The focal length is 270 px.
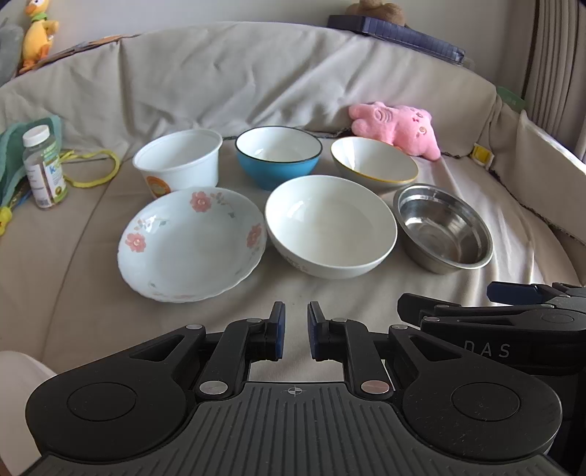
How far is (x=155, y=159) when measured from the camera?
1.332ft

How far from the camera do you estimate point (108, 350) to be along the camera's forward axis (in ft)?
0.780

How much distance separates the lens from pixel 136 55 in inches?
17.38

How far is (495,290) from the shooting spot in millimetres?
195

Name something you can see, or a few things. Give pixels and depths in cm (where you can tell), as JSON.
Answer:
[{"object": "large white bowl", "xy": [330, 227], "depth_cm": 38.6}, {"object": "yellow-rimmed bowl", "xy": [374, 163], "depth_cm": 48.4}, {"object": "pink plush toy", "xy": [396, 126], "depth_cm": 58.4}, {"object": "flowered plate", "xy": [190, 245], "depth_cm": 34.2}, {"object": "bottle", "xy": [44, 168]}, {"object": "blue bowl", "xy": [278, 156]}]

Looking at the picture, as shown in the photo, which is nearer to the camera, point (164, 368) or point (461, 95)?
point (164, 368)

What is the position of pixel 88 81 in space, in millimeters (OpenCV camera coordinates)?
(-501, -389, 436)

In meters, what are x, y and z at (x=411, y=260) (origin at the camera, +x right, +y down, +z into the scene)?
(0.167, 0.027, 0.364)

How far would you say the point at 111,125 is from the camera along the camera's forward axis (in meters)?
0.538

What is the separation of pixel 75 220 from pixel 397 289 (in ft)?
1.787

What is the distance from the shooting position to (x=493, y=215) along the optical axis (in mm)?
481

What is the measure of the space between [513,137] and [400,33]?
0.461 m

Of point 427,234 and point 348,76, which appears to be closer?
point 427,234

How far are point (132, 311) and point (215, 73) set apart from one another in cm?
52.2

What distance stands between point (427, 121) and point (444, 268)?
0.467m

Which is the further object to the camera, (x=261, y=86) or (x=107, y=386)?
(x=261, y=86)

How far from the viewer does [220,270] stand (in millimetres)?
319

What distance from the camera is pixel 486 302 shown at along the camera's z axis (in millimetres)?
326
